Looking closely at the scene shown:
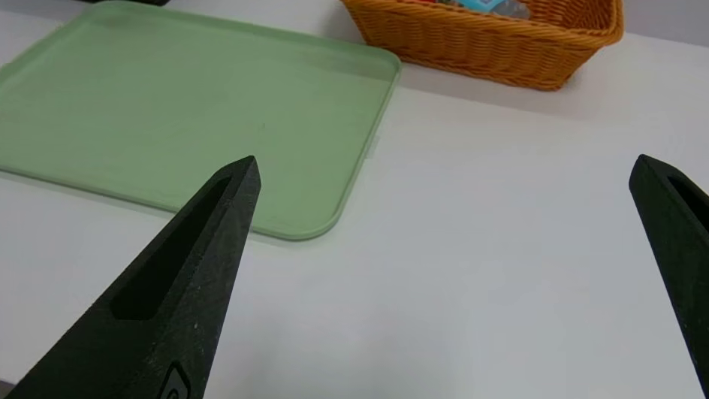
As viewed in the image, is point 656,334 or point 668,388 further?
point 656,334

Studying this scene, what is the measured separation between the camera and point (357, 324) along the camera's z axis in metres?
0.339

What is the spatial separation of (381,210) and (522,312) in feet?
0.448

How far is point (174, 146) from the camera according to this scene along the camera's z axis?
0.453 m

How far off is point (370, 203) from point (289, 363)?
146mm

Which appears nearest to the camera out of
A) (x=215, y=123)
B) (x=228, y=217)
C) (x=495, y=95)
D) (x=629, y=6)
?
(x=228, y=217)

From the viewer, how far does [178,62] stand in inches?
21.13

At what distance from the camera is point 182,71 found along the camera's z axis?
0.529m

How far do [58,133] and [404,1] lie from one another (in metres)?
0.340

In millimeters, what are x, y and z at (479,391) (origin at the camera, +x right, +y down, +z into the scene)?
(80, 122, 305)

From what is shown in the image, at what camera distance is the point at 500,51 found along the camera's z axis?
477mm

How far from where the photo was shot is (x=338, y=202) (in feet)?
1.342

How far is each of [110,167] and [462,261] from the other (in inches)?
12.11

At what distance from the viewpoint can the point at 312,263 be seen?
1.220 feet

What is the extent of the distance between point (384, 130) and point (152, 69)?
25.8 centimetres

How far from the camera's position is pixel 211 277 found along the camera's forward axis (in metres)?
0.092

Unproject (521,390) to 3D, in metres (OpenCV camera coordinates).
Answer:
(0.108, 0.123, 0.305)

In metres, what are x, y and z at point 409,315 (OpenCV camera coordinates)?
(0.039, 0.081, 0.342)

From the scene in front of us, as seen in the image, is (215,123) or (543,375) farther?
(215,123)

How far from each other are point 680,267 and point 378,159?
35.8 cm

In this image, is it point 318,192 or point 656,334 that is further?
point 318,192

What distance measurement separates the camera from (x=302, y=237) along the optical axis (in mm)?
384

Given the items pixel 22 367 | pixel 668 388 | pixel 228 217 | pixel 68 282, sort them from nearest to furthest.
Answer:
pixel 228 217
pixel 668 388
pixel 22 367
pixel 68 282
